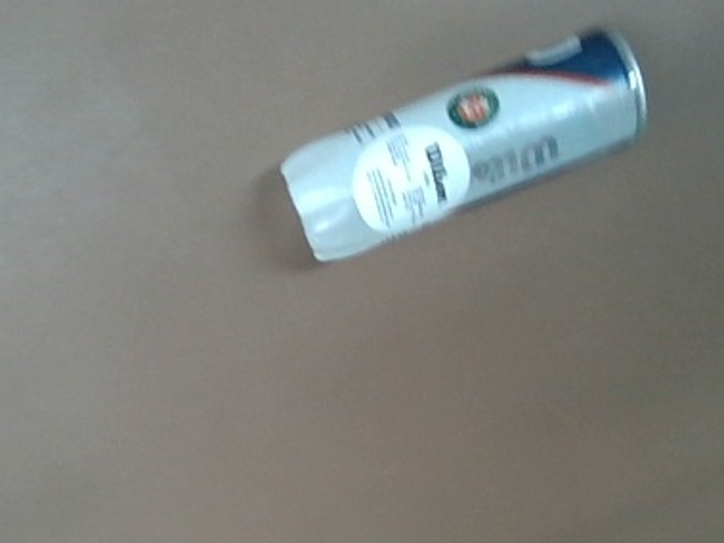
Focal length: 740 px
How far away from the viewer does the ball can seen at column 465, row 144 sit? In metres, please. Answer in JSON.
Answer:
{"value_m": 0.431}
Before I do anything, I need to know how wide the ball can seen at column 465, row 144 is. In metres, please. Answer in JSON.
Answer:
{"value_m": 0.069}
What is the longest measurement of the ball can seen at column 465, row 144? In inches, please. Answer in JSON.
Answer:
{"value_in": 8.3}
